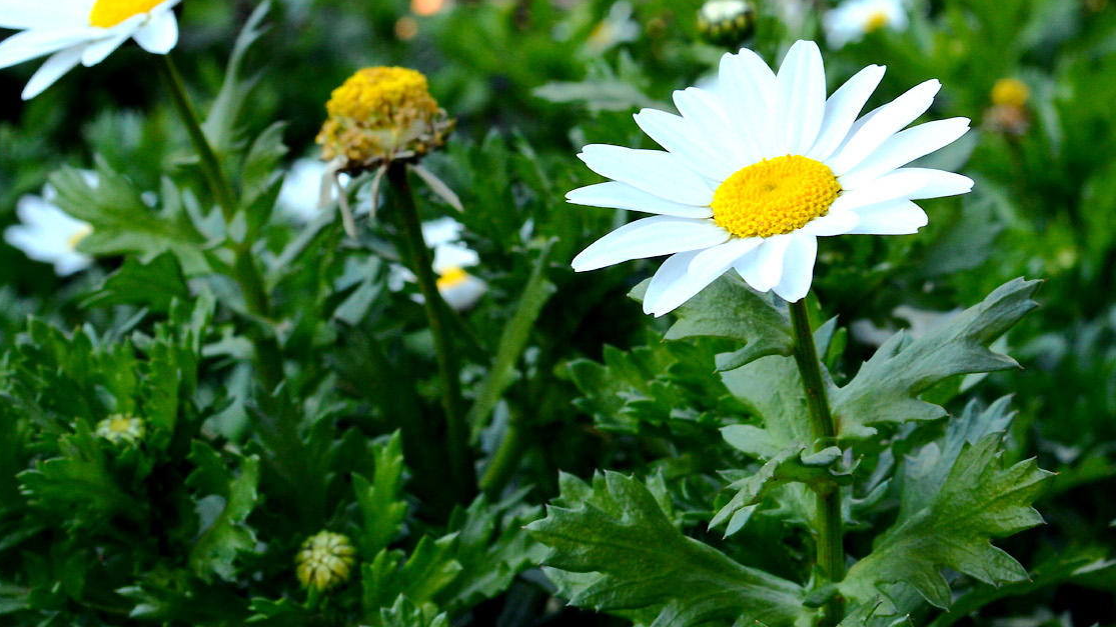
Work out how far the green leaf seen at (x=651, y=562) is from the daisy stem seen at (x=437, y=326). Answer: Roughly 5.6 centimetres.
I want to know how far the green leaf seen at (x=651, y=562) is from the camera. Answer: 25.2 centimetres or so.
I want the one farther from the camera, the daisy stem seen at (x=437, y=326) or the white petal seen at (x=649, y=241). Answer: The daisy stem is further away.
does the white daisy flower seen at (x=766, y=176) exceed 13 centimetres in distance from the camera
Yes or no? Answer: yes
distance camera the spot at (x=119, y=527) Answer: 28.9 centimetres from the camera.
